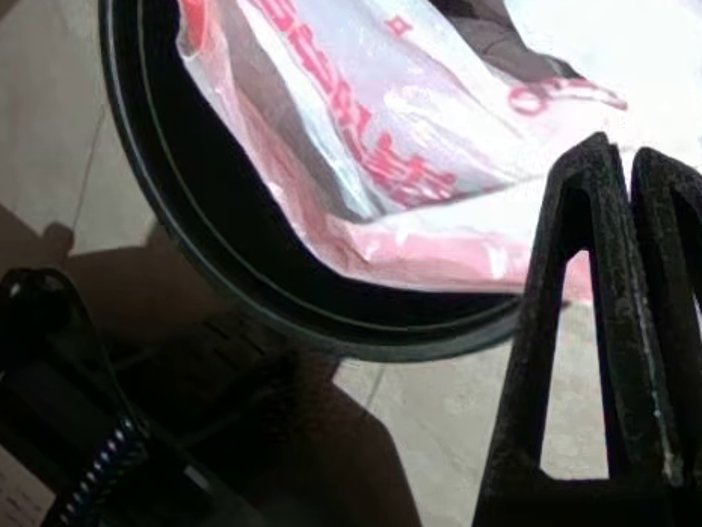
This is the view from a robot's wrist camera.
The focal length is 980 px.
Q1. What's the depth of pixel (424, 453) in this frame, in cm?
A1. 72.8 centimeters

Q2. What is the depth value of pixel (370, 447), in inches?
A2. 29.7 inches

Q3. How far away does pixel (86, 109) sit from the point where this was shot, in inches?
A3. 33.4 inches

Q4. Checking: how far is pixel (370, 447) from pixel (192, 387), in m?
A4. 0.148 meters

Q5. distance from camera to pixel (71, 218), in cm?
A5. 88.0 centimeters

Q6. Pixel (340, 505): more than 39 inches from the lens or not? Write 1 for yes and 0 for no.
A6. 0

